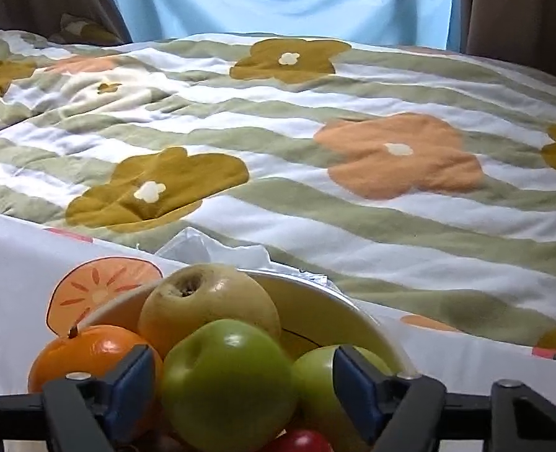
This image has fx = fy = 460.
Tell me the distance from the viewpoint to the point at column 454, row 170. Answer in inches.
27.8

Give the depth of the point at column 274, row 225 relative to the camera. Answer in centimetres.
62.5

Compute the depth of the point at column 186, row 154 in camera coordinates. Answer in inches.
31.0

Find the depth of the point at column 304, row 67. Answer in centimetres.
104.1

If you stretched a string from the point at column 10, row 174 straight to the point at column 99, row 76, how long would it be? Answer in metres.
0.386

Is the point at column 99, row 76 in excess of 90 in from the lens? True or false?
false

